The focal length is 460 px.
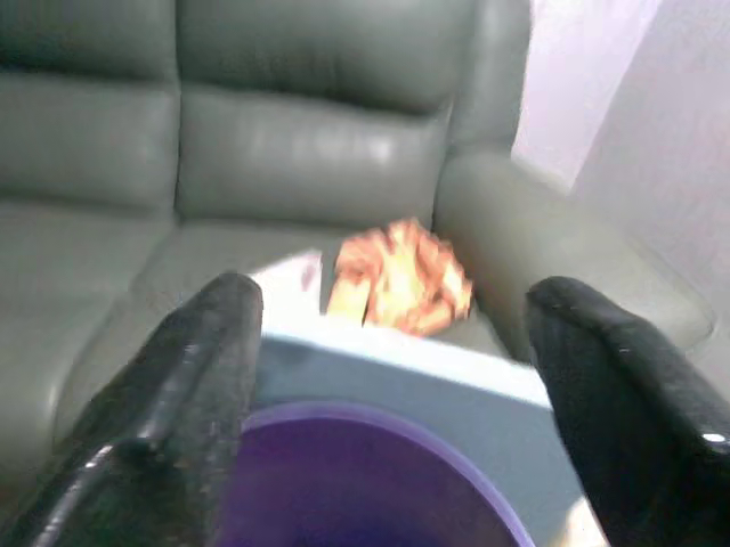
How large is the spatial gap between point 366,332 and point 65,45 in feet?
2.791

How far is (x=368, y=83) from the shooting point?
2.872ft

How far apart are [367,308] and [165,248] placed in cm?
37.8

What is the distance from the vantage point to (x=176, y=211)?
0.905 m

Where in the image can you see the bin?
(365, 479)

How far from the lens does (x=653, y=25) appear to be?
1120 millimetres

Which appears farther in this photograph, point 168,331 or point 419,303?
point 419,303

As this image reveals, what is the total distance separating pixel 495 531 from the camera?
0.313 m

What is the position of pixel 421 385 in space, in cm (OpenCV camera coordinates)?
(4.2, 9.0, 35.0)

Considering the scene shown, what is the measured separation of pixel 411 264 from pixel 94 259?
538 mm

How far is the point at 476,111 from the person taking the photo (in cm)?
94.7

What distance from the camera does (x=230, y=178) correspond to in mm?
872

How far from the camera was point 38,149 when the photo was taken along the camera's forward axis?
0.840 meters

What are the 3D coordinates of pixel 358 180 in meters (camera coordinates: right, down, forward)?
(-0.014, -0.167, 0.898)

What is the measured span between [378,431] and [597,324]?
0.301 m

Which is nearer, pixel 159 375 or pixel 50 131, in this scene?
pixel 159 375

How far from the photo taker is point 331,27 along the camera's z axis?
82.8 centimetres

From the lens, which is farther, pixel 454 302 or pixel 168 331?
pixel 454 302
